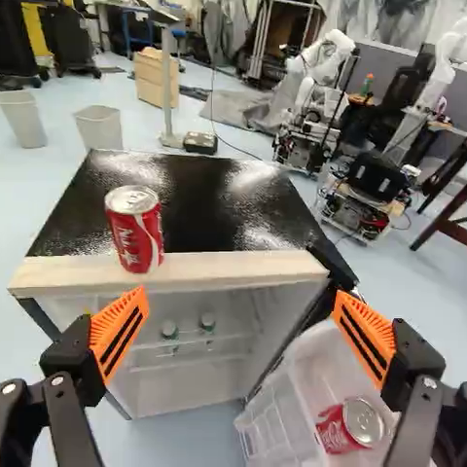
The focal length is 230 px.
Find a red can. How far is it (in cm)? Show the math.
Location: (135, 231)
Edge pixels: (128, 185), (146, 272)
Apparent span = √((146 − 128)² + (272 − 185)²) = 89 px
Actual span ≈ 11.4 cm
Distance = focal length × actual span ÷ apparent span = 230 × 11.4 ÷ 89 = 29.5 cm
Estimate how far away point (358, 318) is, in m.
0.146
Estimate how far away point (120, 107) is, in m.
3.007
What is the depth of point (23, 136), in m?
1.885
